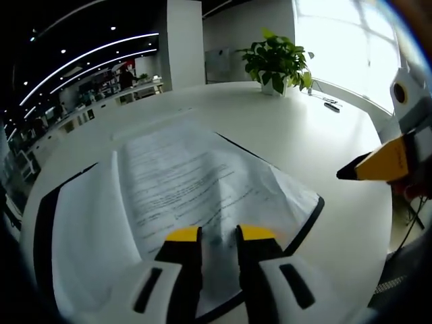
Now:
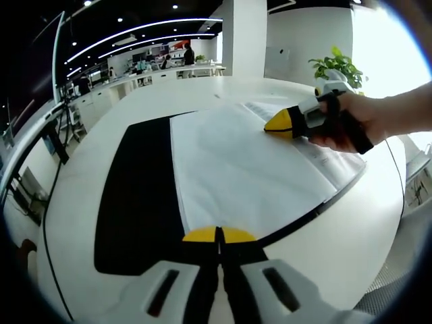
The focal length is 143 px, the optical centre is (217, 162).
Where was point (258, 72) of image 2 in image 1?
[198, 79]
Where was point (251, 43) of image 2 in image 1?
[188, 51]
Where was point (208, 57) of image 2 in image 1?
[152, 74]
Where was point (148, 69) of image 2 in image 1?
[92, 100]
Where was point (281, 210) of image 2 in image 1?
out of view
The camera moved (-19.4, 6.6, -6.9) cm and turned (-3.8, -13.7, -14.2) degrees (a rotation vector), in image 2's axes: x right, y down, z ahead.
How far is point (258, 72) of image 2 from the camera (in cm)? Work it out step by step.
In image 1: (198, 79)
Lens distortion: too large to triangulate
Estimated depth ≈ 253.3 cm
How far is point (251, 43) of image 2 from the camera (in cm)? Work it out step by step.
In image 1: (188, 51)
Lens distortion: too large to triangulate
Estimated depth ≈ 202.8 cm
